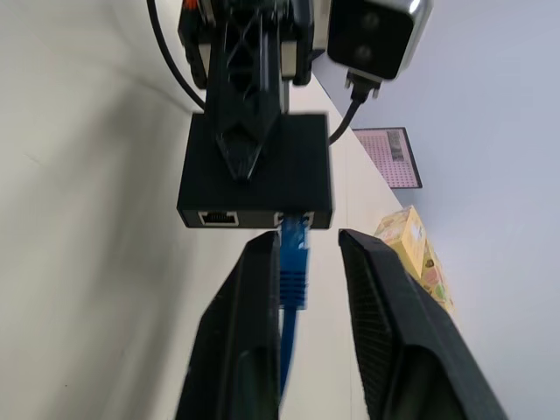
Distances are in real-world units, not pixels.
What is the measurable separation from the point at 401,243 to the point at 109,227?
388mm

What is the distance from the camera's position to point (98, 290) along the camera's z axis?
0.522 feet

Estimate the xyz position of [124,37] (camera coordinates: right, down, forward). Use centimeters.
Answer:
(-10.0, -11.4, 22.8)

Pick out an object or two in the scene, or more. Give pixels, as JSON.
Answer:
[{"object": "blue Ethernet cable", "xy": [294, 262]}]

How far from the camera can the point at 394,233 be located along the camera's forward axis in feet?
1.679

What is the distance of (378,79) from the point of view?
165mm

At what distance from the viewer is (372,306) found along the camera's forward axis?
69mm

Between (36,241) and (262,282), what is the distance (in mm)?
120

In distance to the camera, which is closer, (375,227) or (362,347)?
(362,347)

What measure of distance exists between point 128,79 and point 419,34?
171 millimetres

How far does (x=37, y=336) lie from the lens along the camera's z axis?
0.132 meters

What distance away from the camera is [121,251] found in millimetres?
176

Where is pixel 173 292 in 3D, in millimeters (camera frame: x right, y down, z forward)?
(-57, 47, 194)

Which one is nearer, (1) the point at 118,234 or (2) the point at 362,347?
(2) the point at 362,347

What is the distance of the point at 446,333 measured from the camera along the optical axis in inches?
2.45

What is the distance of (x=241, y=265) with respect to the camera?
7.6cm

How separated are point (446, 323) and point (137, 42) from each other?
254 millimetres

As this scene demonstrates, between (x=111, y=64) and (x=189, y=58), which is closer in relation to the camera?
(x=189, y=58)
